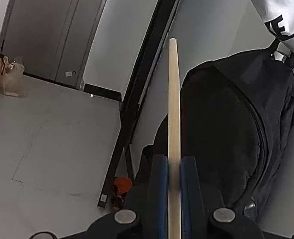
delta depth the black backpack @ (233, 124) vs the wooden chopstick @ (173, 107)? In centimetres, please. A rough figure will do.
Answer:
approximately 19 cm
delta depth the point at (61, 153) vs the point at (252, 43)? In centimetres, please. A rough figure will do.
Answer:
approximately 76 cm
delta depth the point at (265, 173) vs the point at (170, 125)? In centimetres, please. A rough figure will do.
Answer:
approximately 21 cm
delta depth the point at (55, 1) vs the point at (4, 73)? In centimetres, please. A rough figure will do.
Answer:
approximately 41 cm
How far is it from the point at (265, 173) over to the black backpack @ (233, 124)? In centimetres, please. A rough figure will do.
Answer:
approximately 9 cm
What is the distance between the camera and the point at (1, 230)? In centimetres, please. A rough figure will do.
Answer:
approximately 74 cm
Estimate the distance that separates the point at (61, 153) and the wooden chopstick @ (173, 107). In centimetres, please. A rough figure will do.
Answer:
approximately 127 cm
